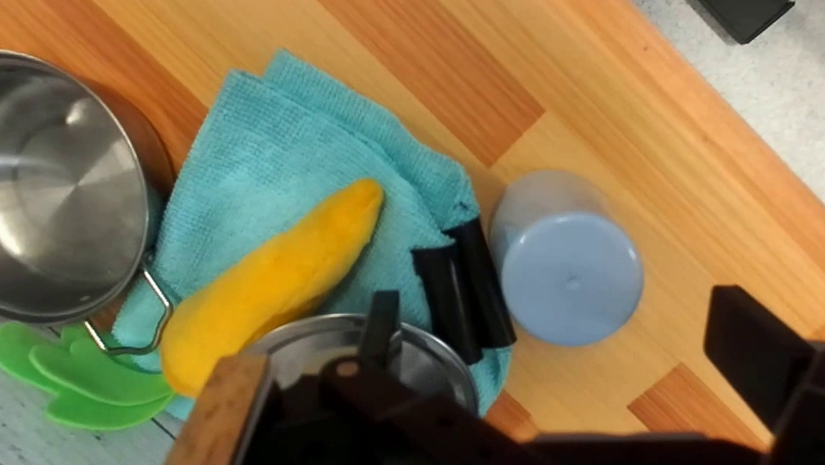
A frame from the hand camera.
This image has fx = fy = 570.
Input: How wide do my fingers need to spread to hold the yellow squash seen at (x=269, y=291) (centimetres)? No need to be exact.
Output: I'd estimate 3 centimetres.
